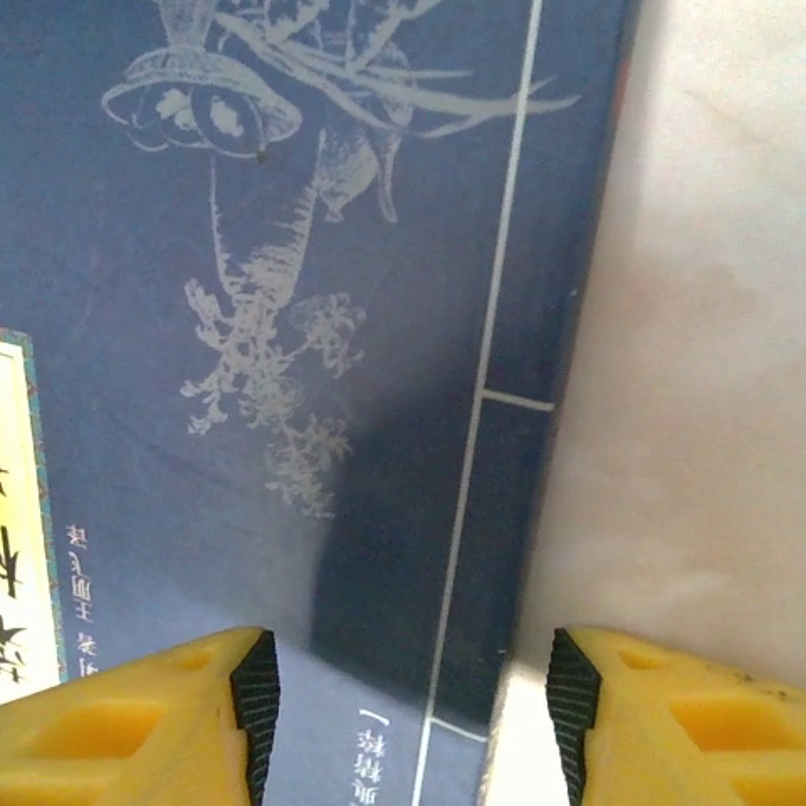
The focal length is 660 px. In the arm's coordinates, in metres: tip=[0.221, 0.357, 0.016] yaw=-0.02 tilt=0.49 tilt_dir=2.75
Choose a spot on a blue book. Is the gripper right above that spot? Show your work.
Blue book: at (232, 267)
Where the gripper would land: (432, 641)
Gap right in the image ≈ -0.029 m
Gap up in the image ≈ 0.053 m
Image right, in the arm's axes = (cos(yaw), sin(yaw)) = (cos(-0.02), sin(-0.02)) = (1.000, -0.020)
Image up, in the arm's axes = (-sin(yaw), cos(yaw)) = (0.020, 1.000)
Move = gap right * image right + gap up * image up = -0.029 * (1.000, -0.020) + 0.053 * (0.020, 1.000) = (-0.028, 0.054) m
Goal = tip + move = (0.221, 0.357) + (-0.028, 0.054) = (0.193, 0.411) m
Distance to move = sqrt((-0.028)^2 + 0.054^2) = 0.061 m
Lined up (within 0.02 m)? 0.061 >= 0.02, so no
